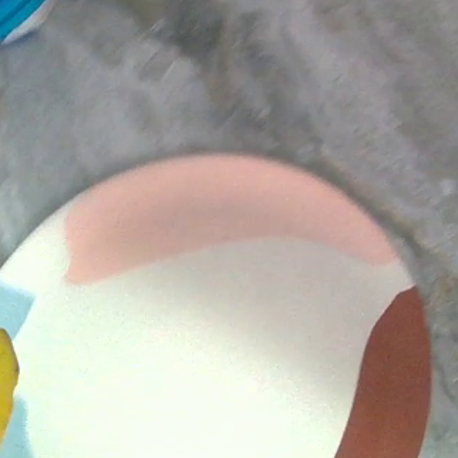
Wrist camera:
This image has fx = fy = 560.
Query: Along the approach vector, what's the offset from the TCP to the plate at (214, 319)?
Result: Roughly 16 cm
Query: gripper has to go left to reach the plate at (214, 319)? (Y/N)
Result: Y
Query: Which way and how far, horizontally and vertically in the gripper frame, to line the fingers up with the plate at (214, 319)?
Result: Left: 4 cm and down: 14 cm
